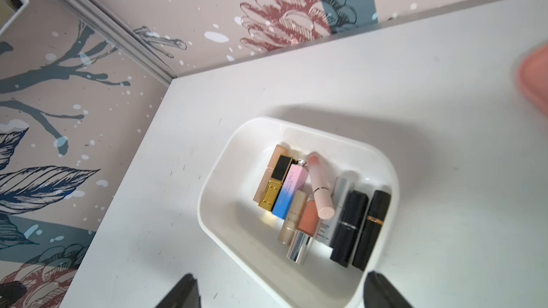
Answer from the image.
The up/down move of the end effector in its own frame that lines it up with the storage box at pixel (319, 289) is 17cm down.
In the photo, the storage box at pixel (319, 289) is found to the right of the gripper.
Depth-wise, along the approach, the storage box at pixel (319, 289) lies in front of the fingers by 11cm.
